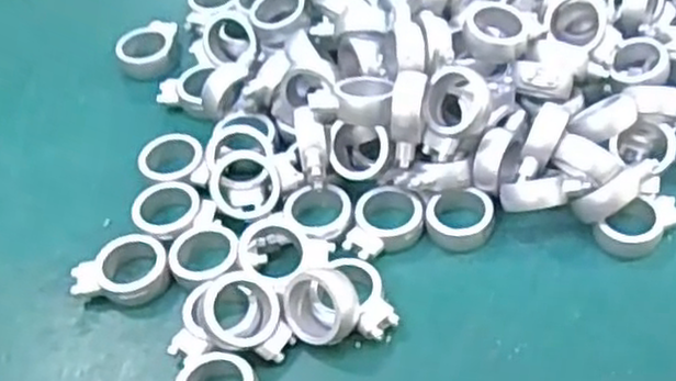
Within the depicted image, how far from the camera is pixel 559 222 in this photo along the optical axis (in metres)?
0.29

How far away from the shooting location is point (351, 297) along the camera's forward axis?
0.26 meters

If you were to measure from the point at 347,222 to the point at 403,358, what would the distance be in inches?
2.37

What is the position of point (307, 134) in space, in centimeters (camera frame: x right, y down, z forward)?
(-1.0, -2.0, 30.4)

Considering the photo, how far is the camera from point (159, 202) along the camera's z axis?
1.049ft

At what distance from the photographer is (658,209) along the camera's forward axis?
27.8 centimetres

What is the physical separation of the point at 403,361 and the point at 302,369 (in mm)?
35

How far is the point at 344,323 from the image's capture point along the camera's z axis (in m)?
0.26

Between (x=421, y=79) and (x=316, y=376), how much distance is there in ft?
0.37

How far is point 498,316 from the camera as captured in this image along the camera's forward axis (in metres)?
0.27

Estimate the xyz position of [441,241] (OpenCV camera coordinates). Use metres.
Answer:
(0.040, 0.019, 0.293)

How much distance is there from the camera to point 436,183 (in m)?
0.30

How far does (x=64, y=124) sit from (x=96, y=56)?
4.5cm

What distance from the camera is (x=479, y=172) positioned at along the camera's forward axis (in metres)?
0.29

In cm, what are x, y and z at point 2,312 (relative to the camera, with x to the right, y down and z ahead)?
(-11.9, 4.6, 30.3)

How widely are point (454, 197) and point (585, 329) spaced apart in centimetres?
7.3

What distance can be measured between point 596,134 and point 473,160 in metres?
0.05

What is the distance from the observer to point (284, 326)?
0.27m
